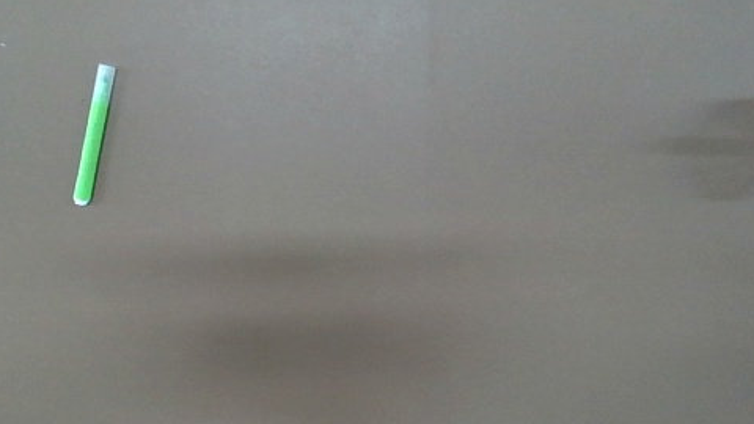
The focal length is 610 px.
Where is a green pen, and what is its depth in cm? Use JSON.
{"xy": [93, 137], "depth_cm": 55.5}
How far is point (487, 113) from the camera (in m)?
0.550
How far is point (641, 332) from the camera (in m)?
0.581
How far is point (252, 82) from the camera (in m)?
0.551
